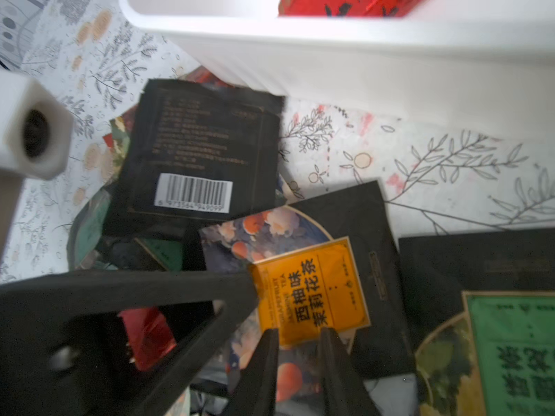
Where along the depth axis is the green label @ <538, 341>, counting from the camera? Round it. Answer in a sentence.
The depth of the green label @ <538, 341> is 0.08 metres.
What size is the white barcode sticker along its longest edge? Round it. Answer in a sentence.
The overall length of the white barcode sticker works out to 0.04 metres.
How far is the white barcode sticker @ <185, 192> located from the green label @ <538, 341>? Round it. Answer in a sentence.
Going straight from the white barcode sticker @ <185, 192> to the green label @ <538, 341> covers 0.16 metres.
